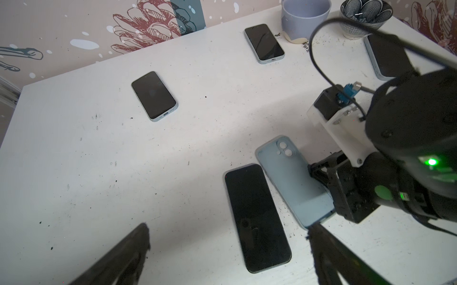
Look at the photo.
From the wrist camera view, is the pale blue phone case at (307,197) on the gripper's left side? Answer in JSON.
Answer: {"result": false}
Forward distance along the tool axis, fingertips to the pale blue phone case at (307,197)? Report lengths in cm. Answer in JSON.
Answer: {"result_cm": 14.1}
